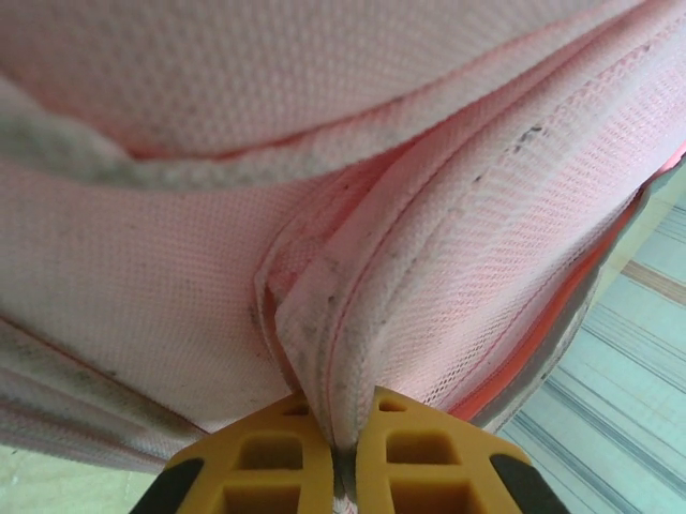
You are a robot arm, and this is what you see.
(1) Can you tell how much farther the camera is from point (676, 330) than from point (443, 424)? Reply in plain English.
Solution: Point (676, 330) is farther by 0.52 m.
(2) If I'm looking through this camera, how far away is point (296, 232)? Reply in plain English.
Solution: The depth is 0.07 m.
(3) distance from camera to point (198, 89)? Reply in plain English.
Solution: It's 0.04 m away.
